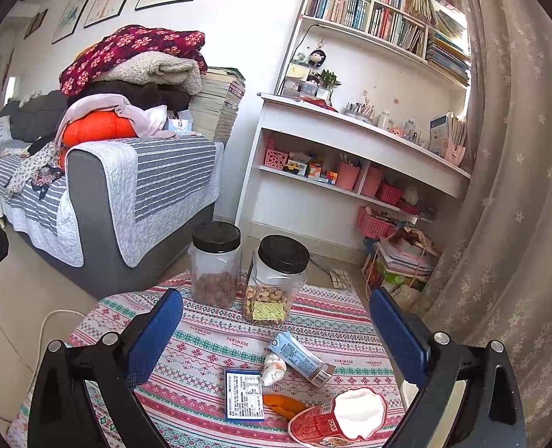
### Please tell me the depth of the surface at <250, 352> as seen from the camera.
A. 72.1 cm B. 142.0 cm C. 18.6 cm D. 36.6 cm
D

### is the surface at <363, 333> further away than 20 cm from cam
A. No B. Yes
B

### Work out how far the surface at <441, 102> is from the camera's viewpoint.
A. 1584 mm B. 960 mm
B

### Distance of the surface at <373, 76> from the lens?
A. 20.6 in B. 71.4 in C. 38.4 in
C

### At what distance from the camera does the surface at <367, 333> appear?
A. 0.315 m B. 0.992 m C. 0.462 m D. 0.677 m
C

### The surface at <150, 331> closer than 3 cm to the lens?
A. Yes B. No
B

